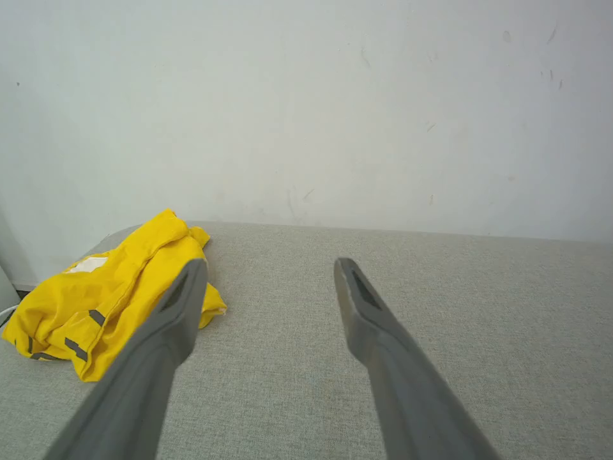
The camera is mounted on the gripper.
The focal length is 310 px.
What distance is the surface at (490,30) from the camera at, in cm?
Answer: 47.9
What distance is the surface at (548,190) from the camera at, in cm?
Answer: 58.5
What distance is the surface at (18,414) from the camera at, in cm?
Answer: 21.9
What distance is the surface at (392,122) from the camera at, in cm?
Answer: 55.5
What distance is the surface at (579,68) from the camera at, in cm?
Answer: 49.0
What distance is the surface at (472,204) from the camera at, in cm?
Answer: 61.2
